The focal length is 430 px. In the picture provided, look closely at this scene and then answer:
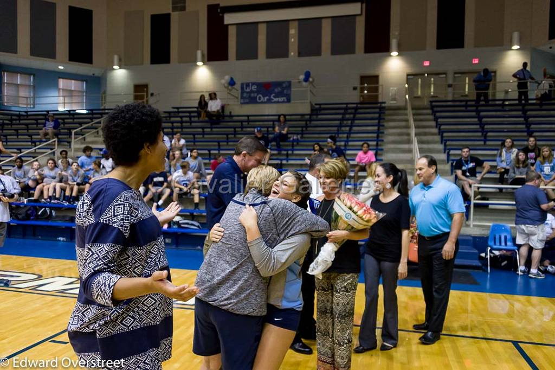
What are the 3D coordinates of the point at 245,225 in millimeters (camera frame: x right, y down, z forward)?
(-151, 193, 2033)

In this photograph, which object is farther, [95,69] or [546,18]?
[95,69]

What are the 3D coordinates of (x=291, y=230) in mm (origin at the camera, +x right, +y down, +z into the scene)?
(72, 231, 2148)

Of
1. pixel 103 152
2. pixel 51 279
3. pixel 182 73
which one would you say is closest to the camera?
pixel 51 279

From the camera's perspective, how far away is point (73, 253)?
8.27 meters

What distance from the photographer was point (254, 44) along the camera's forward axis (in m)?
18.3

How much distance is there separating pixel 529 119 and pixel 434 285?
37.7 feet

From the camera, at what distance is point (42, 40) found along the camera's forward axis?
1872 cm

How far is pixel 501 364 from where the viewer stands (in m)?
3.54

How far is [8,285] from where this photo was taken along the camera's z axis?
18.8 ft

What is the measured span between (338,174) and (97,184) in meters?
1.92

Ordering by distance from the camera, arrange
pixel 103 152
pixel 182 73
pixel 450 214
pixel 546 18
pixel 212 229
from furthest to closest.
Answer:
pixel 182 73 > pixel 546 18 > pixel 103 152 > pixel 450 214 > pixel 212 229

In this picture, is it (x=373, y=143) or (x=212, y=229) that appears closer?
(x=212, y=229)

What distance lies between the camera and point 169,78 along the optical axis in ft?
63.6

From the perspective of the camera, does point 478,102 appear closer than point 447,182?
No

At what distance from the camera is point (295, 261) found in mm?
2205

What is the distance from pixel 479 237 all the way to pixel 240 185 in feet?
21.8

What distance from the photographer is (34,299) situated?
201 inches

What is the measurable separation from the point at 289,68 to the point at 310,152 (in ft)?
21.4

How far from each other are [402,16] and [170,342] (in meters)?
17.8

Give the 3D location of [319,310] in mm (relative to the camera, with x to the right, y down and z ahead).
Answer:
(314, 939, 3189)

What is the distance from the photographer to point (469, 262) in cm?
730

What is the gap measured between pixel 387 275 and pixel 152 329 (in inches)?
105
